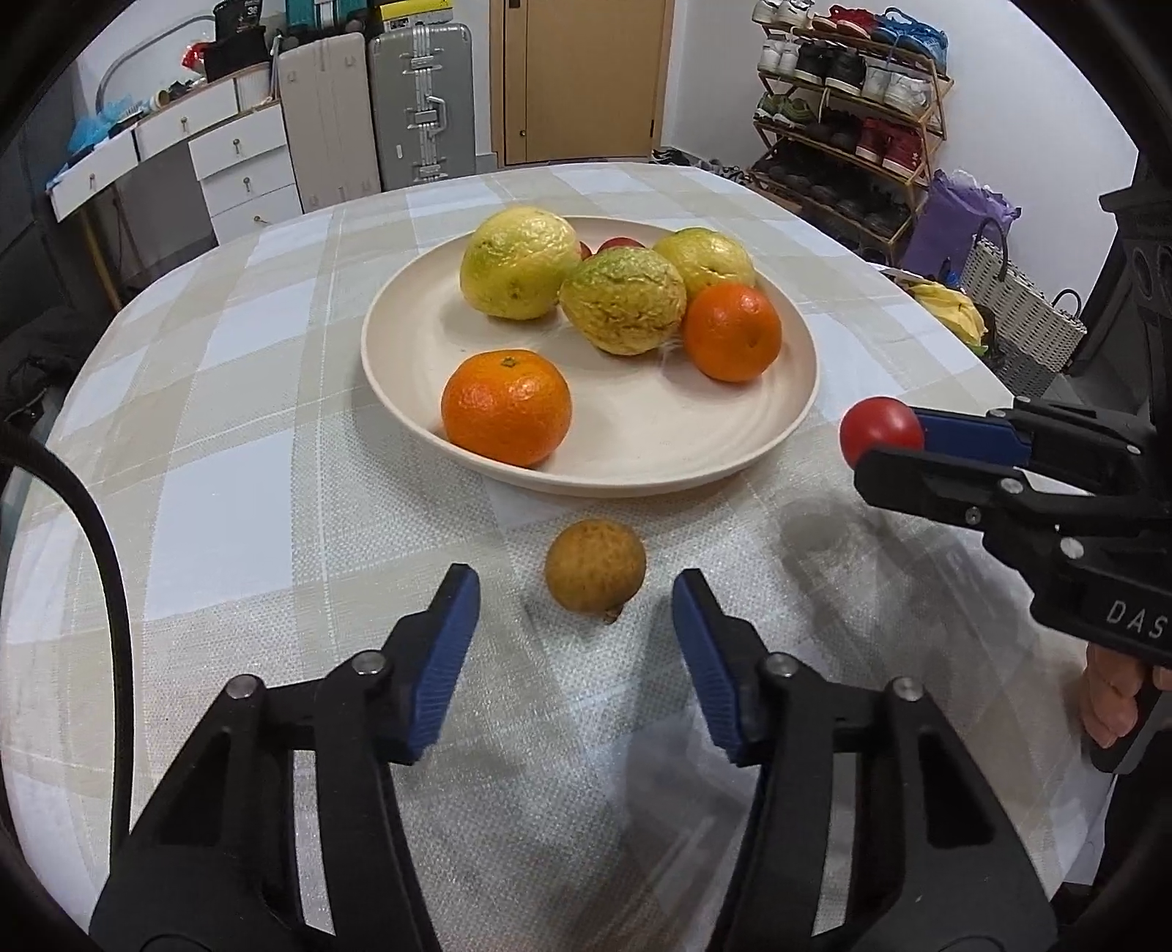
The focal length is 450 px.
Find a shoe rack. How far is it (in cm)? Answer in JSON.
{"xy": [850, 147], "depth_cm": 123.8}
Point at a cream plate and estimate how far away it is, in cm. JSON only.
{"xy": [645, 433], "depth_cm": 19.6}
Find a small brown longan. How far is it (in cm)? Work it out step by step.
Position in the image: (595, 566)
Edge pixels: (547, 551), (642, 582)
Size in the image = sqrt((642 - 547)**2 + (582 - 551)**2) = 100 px
Real size ~ 3.1 cm
Distance from the camera = focal length * real size / size in the image = 450 * 3.1 / 100 = 13.9 cm
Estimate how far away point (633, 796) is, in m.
0.108
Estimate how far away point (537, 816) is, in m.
0.103
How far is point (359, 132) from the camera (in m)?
1.290
